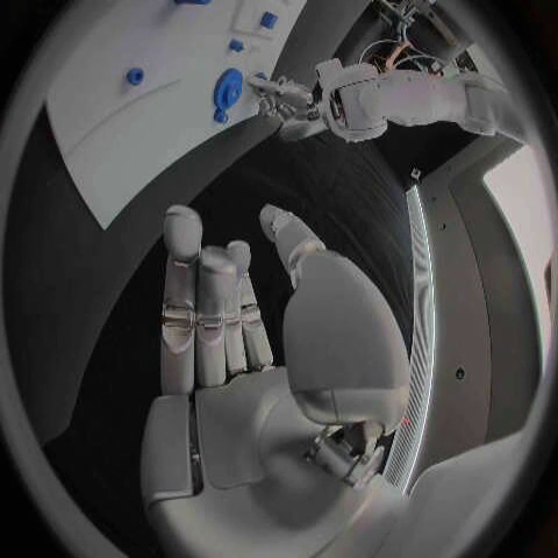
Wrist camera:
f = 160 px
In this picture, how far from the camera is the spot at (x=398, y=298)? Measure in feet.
The scene depth at the spot at (x=398, y=298) is 4.0 ft.

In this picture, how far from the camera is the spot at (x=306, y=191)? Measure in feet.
The scene depth at the spot at (x=306, y=191) is 3.3 ft.

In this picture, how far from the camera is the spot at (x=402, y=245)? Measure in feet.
The scene depth at the spot at (x=402, y=245) is 4.9 ft.

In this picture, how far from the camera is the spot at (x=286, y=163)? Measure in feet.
The scene depth at the spot at (x=286, y=163) is 3.3 ft.

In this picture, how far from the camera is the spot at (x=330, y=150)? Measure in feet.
The scene depth at the spot at (x=330, y=150) is 4.3 ft.

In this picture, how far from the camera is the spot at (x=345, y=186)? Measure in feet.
The scene depth at the spot at (x=345, y=186) is 4.1 ft.

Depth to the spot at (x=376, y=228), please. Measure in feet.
The camera's distance to the spot at (x=376, y=228) comes out to 4.3 ft.

